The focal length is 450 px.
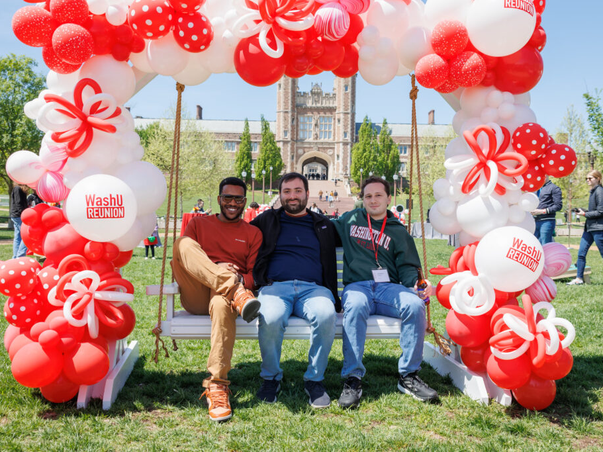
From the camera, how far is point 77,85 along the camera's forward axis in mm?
3013

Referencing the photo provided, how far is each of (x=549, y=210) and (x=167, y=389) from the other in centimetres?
602

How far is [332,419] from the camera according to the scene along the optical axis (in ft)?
9.12

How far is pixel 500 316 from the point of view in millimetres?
2910

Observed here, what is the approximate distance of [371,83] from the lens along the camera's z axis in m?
3.51

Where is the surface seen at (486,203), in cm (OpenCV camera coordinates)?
(130, -16, 310)

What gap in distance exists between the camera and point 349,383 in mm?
3104

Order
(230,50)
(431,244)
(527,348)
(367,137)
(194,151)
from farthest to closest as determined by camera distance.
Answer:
(367,137) > (194,151) > (431,244) > (230,50) > (527,348)

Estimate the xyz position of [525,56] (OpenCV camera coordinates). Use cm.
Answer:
(159, -120, 311)

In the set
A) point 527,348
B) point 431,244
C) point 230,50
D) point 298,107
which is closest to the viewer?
point 527,348

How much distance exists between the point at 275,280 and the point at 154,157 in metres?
19.6

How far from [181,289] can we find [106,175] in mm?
960

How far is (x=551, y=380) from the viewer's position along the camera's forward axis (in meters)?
2.82

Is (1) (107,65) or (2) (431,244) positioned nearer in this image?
(1) (107,65)

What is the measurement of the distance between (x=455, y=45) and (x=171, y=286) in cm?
266

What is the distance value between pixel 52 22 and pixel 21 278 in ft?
5.50

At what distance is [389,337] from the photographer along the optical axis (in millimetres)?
3246

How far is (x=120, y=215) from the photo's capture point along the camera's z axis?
2.96 metres

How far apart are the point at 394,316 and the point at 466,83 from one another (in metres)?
1.76

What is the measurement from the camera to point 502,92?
3235 mm

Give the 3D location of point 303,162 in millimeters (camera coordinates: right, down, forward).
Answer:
(274, -8052, 56649)

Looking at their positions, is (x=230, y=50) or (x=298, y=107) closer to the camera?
(x=230, y=50)

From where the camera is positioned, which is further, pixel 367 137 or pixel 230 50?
pixel 367 137
